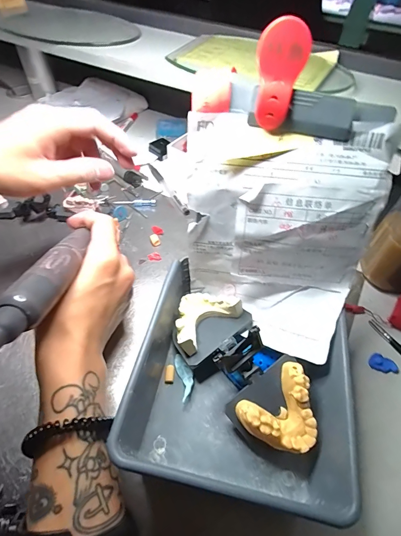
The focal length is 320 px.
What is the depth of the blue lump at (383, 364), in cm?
30.7
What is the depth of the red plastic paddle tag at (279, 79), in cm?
20.7
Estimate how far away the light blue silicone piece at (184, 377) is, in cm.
28.2
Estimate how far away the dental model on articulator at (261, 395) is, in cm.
27.2
